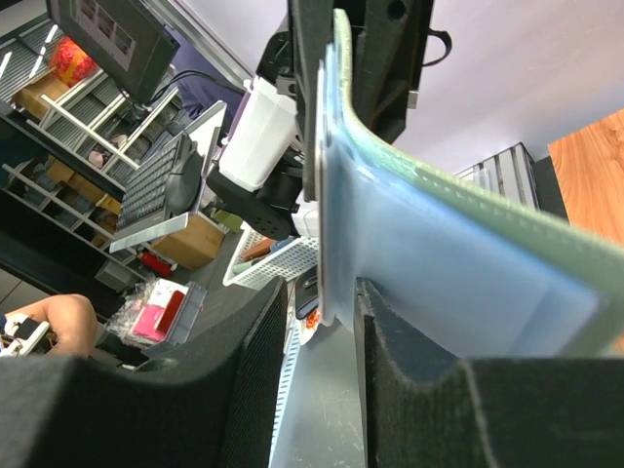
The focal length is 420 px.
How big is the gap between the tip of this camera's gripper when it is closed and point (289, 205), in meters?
0.374

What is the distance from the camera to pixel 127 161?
413.0cm

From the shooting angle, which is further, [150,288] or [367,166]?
[150,288]

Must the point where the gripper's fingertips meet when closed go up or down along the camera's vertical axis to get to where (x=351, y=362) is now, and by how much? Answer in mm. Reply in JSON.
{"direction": "down", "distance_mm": 186}

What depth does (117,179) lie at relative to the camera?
4269 mm

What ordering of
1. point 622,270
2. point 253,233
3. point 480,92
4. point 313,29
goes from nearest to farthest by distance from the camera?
point 622,270 → point 313,29 → point 480,92 → point 253,233

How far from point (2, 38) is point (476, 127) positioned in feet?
15.997

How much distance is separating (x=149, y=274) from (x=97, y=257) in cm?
55.5

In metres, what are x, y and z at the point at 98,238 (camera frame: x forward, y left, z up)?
(4.688, 2.301, -0.047)

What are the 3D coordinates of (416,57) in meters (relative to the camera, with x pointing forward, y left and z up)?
(0.207, -0.053, 0.089)

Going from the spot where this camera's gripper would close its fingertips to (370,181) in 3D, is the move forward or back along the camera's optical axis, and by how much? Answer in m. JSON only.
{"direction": "back", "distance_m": 0.032}

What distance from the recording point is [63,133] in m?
4.019

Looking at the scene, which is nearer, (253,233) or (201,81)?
(201,81)

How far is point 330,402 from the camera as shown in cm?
64.9

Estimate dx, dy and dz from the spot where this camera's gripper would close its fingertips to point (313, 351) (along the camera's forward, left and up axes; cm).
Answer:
(61.1, 0.0, -19.3)

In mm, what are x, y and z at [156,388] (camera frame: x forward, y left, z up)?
(44, 16, -16)

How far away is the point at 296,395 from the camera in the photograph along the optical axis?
0.717m

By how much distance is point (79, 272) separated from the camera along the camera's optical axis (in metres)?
4.365

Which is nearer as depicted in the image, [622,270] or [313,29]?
[622,270]

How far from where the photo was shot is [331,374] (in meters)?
0.684

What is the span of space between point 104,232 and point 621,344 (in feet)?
16.296

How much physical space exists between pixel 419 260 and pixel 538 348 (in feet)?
0.125

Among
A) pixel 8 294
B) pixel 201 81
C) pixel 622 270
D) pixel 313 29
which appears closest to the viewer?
pixel 622 270

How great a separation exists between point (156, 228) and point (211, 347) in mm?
611

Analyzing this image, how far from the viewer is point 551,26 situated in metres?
0.559

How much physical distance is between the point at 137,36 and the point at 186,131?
0.530ft

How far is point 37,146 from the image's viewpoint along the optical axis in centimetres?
429.0
